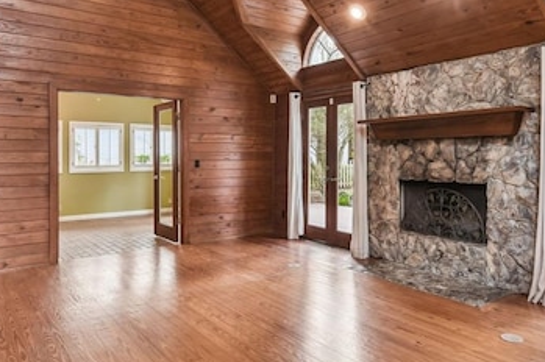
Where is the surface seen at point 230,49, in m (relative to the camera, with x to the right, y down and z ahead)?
(-0.64, -2.07, 7.02)

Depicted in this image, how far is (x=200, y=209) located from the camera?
277 inches

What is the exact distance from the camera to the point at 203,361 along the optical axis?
313 cm

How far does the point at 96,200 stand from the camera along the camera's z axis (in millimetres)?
9608

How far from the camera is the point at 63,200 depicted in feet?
30.3

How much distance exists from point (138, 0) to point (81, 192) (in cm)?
467

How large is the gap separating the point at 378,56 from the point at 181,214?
366 centimetres

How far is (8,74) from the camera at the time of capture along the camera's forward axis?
544 cm

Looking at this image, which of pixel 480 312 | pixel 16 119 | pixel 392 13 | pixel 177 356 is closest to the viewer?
pixel 177 356

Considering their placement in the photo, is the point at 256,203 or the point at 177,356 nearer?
the point at 177,356

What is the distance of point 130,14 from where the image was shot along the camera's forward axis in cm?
614

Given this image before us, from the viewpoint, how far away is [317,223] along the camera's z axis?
7.09m

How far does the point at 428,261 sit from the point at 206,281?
2530mm

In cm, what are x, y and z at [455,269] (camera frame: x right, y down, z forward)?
(202, 96, 494)

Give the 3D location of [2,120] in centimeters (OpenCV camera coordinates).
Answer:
(-310, -71, 544)

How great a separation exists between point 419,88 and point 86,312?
4.12 metres

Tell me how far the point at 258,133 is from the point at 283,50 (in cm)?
146

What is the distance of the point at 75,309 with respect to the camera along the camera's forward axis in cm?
416

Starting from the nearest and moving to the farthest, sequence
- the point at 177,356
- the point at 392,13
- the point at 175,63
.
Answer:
the point at 177,356 → the point at 392,13 → the point at 175,63

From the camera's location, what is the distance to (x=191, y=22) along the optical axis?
6.61 metres

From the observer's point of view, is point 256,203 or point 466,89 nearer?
point 466,89

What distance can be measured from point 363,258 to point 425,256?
2.90 ft
